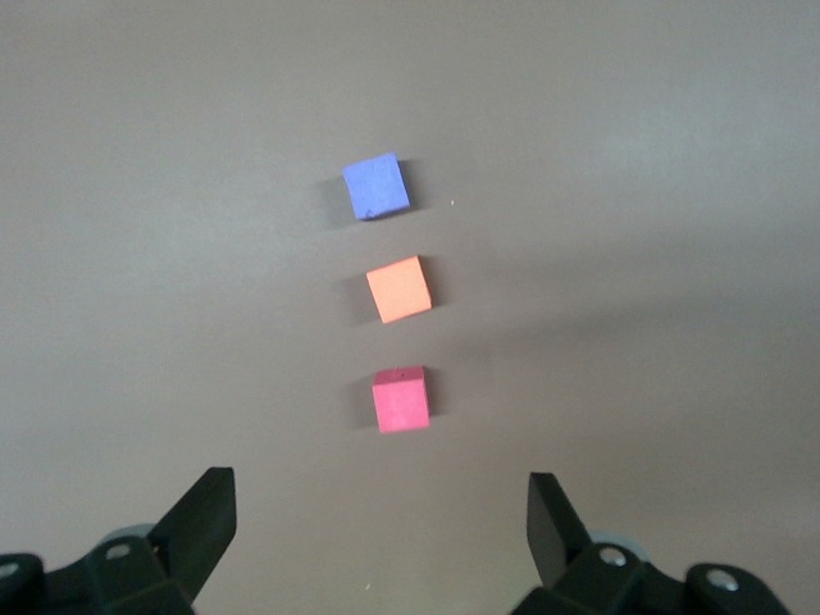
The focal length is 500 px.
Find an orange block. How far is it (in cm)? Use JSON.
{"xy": [400, 291], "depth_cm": 57.0}
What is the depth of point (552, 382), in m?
0.639
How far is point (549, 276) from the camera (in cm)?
61.8
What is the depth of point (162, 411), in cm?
64.9
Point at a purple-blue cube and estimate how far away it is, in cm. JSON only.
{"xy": [374, 180], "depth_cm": 54.9}
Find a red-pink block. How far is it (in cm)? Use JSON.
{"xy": [400, 393], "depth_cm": 58.6}
